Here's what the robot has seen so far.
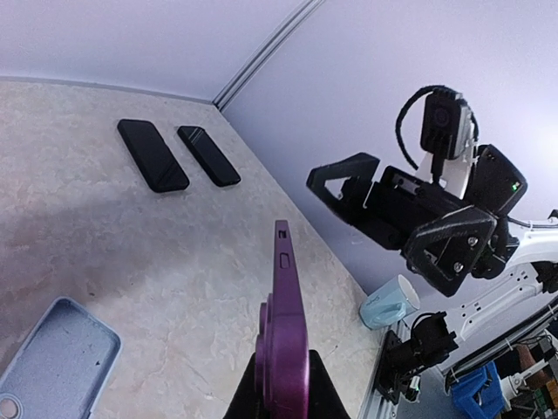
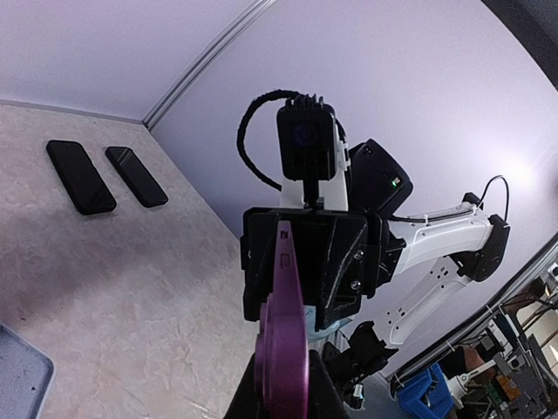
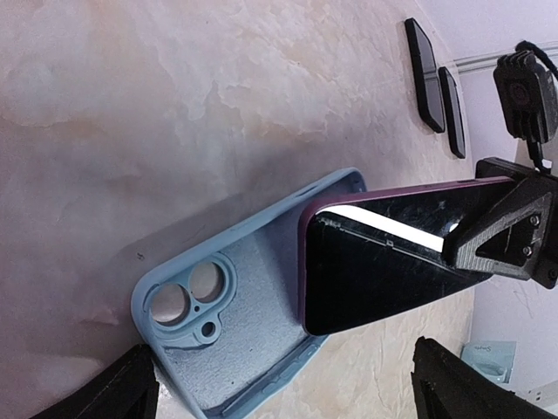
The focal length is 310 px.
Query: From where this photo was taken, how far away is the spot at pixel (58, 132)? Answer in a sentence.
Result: The range from the camera to the spot at pixel (58, 132) is 80 millimetres.
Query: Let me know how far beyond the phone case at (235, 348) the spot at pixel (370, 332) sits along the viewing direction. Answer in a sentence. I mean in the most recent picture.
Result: Subtracting the depth of the phone case at (235, 348) from that of the spot at pixel (370, 332) gives 88 millimetres.
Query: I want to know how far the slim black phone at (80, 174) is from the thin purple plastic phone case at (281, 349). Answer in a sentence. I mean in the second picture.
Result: The distance from the slim black phone at (80, 174) to the thin purple plastic phone case at (281, 349) is 471 millimetres.
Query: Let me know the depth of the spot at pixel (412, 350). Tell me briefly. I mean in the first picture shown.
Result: The depth of the spot at pixel (412, 350) is 511 millimetres.
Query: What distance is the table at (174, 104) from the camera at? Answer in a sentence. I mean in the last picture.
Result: Seen from the camera, the table at (174, 104) lies at a depth of 111 millimetres.
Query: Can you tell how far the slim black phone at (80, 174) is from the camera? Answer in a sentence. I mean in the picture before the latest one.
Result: The slim black phone at (80, 174) is at a depth of 404 millimetres.
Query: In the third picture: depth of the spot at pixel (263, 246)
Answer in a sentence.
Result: As far as I can tell, the spot at pixel (263, 246) is 138 millimetres from the camera.
